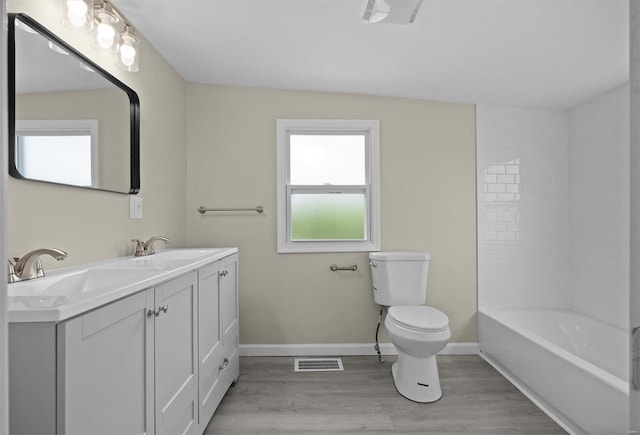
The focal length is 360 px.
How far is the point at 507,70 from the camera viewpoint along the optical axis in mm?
2420

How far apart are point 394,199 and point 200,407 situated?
202 centimetres

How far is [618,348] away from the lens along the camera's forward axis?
2.50 metres

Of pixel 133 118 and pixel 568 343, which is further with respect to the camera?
pixel 568 343

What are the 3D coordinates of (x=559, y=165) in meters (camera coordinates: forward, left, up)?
(3.02, -2.00, 0.44)

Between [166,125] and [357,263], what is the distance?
5.87 ft

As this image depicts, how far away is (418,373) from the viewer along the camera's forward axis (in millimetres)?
2260

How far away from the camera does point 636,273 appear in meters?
0.42

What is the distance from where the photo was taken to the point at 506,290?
301cm

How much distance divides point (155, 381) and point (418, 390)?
161cm

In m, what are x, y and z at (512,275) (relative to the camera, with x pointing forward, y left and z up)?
(3.01, -1.60, -0.48)

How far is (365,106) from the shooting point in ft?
9.78

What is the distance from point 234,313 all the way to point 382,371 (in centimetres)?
115

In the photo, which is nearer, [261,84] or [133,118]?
[133,118]

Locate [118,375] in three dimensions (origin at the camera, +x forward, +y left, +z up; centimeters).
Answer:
(107, 60, -47)

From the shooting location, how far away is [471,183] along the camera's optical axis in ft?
9.82

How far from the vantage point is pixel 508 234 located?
301cm

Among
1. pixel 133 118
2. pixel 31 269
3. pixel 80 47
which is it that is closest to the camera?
pixel 31 269

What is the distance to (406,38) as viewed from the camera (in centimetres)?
215

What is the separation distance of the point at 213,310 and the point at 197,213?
1.17 metres

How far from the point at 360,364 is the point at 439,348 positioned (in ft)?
2.55

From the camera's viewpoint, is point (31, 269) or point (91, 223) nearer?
point (31, 269)

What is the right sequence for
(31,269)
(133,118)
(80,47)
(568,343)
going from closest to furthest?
1. (31,269)
2. (80,47)
3. (133,118)
4. (568,343)
